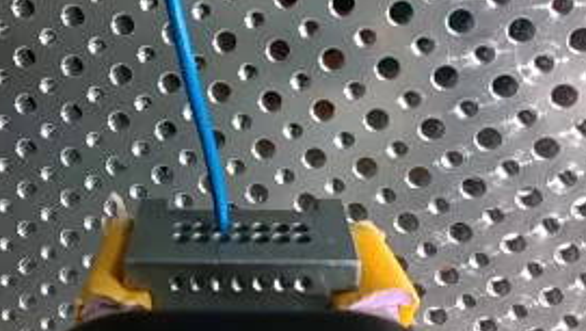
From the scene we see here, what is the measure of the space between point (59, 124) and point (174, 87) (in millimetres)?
52

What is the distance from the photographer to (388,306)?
0.378ft

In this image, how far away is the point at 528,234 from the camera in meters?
0.260

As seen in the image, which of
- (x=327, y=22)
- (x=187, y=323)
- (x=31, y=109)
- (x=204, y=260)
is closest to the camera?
(x=187, y=323)

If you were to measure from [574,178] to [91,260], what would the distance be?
0.660 ft

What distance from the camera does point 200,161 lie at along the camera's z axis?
261 millimetres

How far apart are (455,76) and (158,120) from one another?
113 mm

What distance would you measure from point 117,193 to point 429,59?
0.137 meters

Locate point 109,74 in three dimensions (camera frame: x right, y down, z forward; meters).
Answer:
(-0.072, -0.036, 0.251)

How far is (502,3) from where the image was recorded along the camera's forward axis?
0.226 m

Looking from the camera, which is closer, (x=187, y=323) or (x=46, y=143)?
(x=187, y=323)

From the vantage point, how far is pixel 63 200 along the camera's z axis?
27.7 cm

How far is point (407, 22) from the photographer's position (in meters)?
0.232

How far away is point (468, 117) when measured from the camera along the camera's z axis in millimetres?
243

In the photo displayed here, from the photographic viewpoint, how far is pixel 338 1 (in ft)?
0.770

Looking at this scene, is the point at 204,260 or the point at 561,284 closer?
the point at 204,260

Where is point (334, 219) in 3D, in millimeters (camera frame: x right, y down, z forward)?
(8, 10, 123)

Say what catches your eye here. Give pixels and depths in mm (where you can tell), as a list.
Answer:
- stiff connector (243, 247): 114 mm
- blue cable (189, 68)
